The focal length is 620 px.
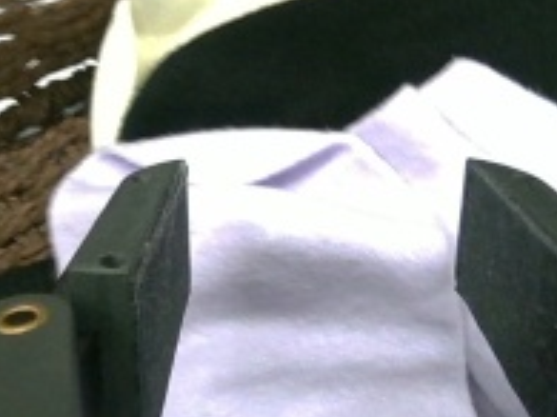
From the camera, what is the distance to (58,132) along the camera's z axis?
0.599 ft

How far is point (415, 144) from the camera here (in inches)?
5.12

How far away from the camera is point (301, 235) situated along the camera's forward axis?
0.12 meters

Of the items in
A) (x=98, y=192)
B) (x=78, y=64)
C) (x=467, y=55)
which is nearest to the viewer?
(x=98, y=192)

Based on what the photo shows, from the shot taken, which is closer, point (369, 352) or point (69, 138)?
point (369, 352)

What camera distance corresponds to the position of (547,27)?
5.96 inches

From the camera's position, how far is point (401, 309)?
125 millimetres

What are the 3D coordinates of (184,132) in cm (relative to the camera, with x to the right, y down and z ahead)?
(-2.4, -1.9, 15.5)

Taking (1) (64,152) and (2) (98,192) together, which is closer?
(2) (98,192)

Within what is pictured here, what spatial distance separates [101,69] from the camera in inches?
6.28

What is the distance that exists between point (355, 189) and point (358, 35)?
47 mm

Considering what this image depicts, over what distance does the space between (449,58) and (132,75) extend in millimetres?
80

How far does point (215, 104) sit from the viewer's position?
0.15m

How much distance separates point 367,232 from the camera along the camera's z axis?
0.395 ft

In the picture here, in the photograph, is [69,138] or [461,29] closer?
[461,29]

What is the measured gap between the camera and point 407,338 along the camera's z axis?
128 mm

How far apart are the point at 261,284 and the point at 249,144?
0.03 m

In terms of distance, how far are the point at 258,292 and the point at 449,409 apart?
0.05 metres

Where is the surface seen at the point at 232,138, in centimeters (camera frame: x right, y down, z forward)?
(-1.0, -1.6, 13.8)

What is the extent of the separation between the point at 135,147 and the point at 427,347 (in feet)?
0.24

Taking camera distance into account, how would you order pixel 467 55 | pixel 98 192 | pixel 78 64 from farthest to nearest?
pixel 78 64, pixel 467 55, pixel 98 192

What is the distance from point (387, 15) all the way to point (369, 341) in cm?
8.0

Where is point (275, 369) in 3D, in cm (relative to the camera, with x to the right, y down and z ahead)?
(-0.1, 3.3, 13.1)
